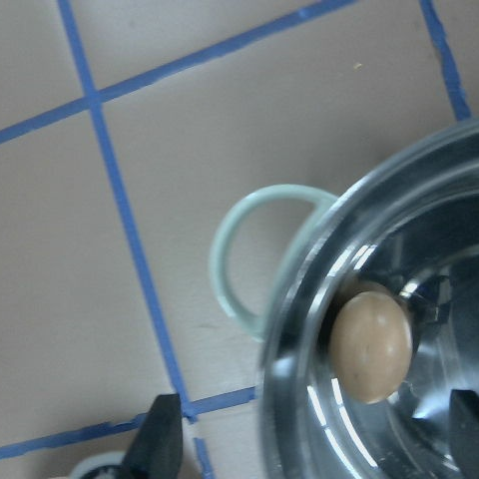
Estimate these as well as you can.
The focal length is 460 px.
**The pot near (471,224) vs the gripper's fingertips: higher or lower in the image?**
higher

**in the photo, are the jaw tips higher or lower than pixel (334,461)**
higher

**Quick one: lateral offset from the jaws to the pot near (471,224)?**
right 9.1 cm

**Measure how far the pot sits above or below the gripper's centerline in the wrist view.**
up 5.7 cm

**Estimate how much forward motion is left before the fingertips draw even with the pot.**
9.0 cm

